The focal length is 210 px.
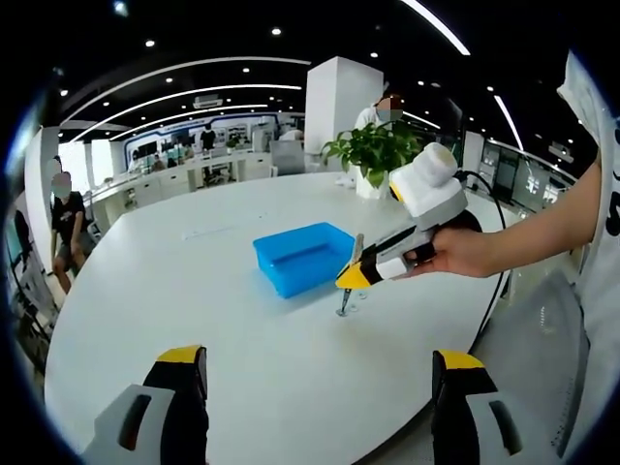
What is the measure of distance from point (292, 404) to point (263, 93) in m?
5.87

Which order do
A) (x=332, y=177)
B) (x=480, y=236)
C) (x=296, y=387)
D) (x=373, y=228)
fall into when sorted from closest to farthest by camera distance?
(x=480, y=236)
(x=296, y=387)
(x=373, y=228)
(x=332, y=177)

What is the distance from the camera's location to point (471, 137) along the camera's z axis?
4082mm

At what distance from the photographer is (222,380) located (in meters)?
0.19

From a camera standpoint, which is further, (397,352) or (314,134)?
(314,134)

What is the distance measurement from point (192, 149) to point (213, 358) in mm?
5308

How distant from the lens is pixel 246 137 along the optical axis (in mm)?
4415

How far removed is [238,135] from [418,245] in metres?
5.52

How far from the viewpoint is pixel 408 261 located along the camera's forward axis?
0.21 meters

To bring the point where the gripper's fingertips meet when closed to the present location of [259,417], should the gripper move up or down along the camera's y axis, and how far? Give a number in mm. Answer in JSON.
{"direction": "down", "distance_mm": 117}

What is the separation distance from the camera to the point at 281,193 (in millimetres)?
821

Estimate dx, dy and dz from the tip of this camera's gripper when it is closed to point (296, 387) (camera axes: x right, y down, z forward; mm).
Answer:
(-31, 95, 78)

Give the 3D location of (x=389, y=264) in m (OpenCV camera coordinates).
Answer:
(0.073, 0.015, 0.208)

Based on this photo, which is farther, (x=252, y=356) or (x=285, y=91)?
(x=285, y=91)

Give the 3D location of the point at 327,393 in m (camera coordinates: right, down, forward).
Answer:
(0.007, 0.159, 0.188)

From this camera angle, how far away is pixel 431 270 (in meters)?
0.24

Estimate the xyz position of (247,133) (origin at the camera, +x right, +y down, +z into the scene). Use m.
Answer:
(-1.905, -3.037, 4.392)

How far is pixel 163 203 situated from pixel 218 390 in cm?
95.3

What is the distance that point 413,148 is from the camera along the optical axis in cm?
63.9

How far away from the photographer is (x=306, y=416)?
0.16 metres

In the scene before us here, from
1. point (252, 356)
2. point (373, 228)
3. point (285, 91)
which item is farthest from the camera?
point (285, 91)

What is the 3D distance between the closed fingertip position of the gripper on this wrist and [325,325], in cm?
16.5

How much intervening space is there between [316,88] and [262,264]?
340.9 cm

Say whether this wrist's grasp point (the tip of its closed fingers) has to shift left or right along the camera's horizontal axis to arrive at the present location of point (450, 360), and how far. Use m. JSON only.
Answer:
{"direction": "right", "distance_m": 0.063}

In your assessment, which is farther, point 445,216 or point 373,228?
point 373,228

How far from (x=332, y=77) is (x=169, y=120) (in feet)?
13.65

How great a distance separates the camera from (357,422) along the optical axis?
0.510 ft
